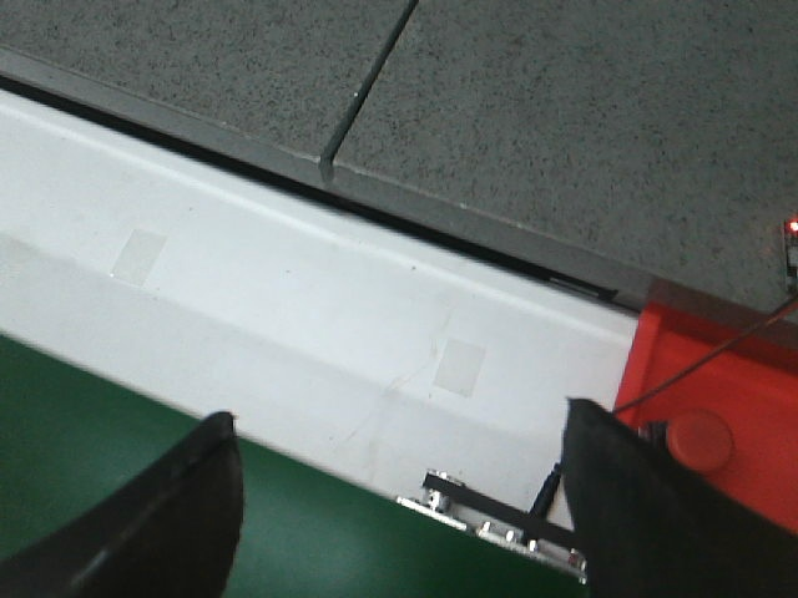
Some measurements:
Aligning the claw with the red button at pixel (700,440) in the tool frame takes 17.5cm right and 14.3cm down.
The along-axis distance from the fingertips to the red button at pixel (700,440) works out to 21.3cm.
